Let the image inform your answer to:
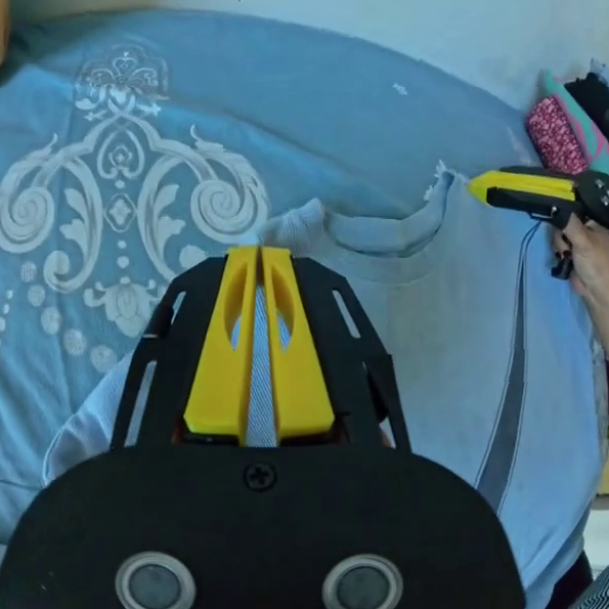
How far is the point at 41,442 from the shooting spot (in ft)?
0.533

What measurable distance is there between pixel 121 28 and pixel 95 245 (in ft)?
1.247

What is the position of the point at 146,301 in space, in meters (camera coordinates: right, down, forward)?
(-0.133, 0.000, 0.222)

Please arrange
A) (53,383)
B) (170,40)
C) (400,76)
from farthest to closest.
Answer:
1. (400,76)
2. (170,40)
3. (53,383)

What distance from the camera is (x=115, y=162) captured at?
22.7 cm

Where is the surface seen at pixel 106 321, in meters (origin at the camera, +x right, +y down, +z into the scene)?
(-0.164, 0.020, 0.206)

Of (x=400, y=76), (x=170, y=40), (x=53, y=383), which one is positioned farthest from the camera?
(x=400, y=76)

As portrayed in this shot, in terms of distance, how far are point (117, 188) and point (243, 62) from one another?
264 mm

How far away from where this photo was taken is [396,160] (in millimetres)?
360

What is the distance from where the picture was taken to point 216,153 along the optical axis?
0.270 m

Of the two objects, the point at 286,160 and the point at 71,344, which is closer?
the point at 71,344

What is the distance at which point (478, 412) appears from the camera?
1.068 ft

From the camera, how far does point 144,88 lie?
247 mm

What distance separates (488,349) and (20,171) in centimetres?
60.2

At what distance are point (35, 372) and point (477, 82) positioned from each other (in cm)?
108.2

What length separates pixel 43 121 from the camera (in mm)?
194

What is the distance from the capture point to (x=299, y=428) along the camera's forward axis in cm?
6.7

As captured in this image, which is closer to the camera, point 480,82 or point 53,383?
point 53,383

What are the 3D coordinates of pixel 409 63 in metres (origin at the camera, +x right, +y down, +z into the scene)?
(0.254, -0.502, 0.467)

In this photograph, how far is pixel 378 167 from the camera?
343mm

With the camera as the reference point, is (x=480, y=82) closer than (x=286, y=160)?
No

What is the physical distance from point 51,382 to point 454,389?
1.343 feet

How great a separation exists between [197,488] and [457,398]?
0.344m
